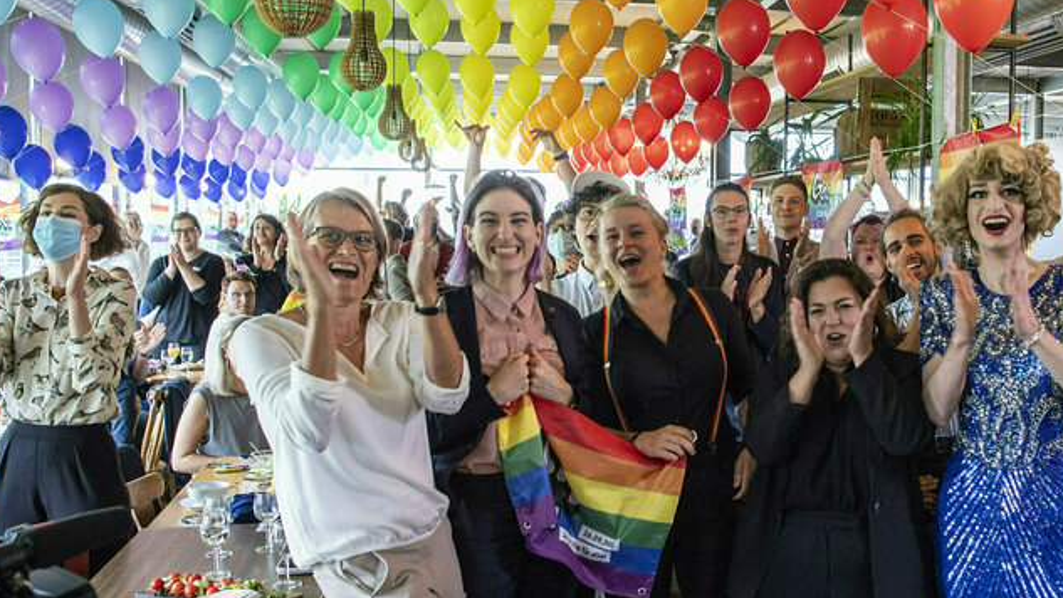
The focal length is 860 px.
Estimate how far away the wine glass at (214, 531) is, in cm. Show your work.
Endpoints: (213, 495), (217, 578)
Physical span: about 21.2 cm
Apparent span = sqrt((217 - 213)^2 + (578 - 495)^2) = 83 px
Distance from the camera = focal length * physical span / apparent span = 860 * 21.2 / 83 = 219.7 cm
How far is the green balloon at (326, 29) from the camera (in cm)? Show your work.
Endpoints: (341, 10), (310, 45)
Physical span: about 38.8 cm
Apparent span = sqrt((341 - 310)^2 + (45 - 10)^2) = 47 px
Distance from the camera = focal length * physical span / apparent span = 860 * 38.8 / 47 = 710.0 cm
